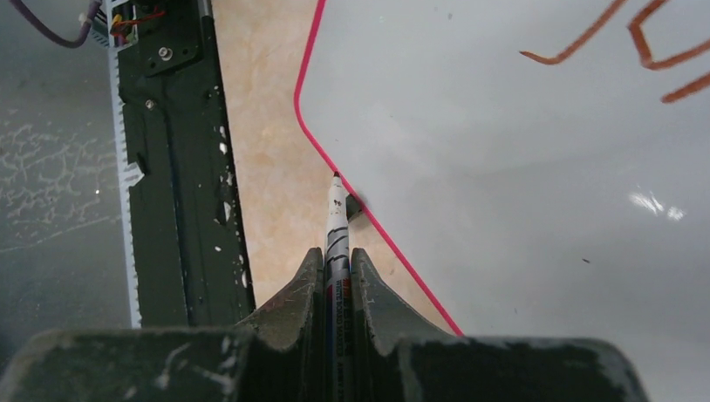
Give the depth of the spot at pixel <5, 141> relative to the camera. 43.9 centimeters
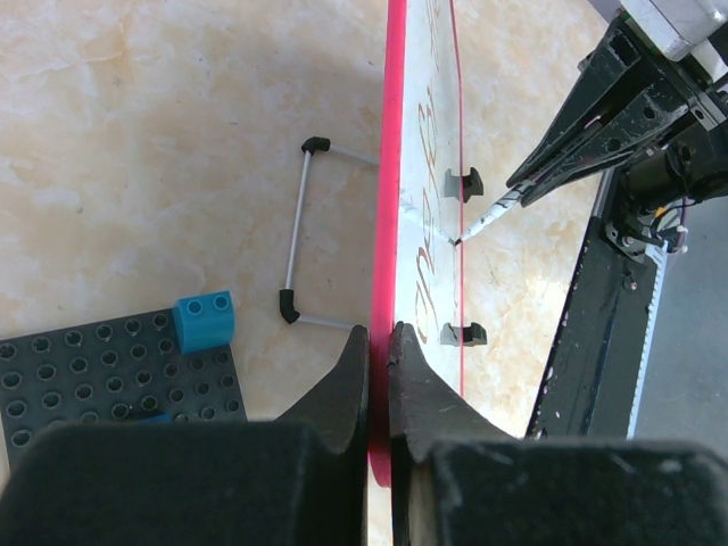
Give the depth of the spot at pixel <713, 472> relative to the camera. 3.2 centimeters
